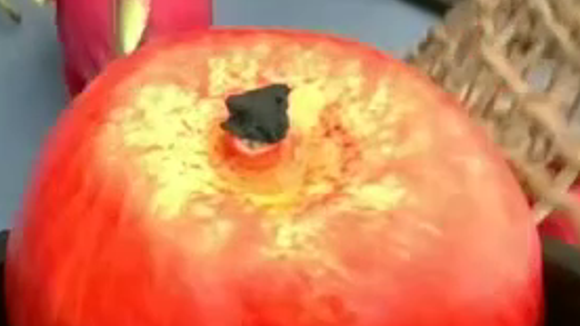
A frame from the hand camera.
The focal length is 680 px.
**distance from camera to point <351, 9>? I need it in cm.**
about 59 centimeters

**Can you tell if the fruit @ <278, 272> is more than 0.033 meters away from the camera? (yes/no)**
yes

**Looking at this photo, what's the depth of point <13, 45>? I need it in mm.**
about 363 millimeters

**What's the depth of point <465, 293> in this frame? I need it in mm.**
about 76 millimeters

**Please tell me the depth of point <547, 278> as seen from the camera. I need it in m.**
about 0.10 meters

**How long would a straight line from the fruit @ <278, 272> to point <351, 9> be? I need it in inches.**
about 21 inches

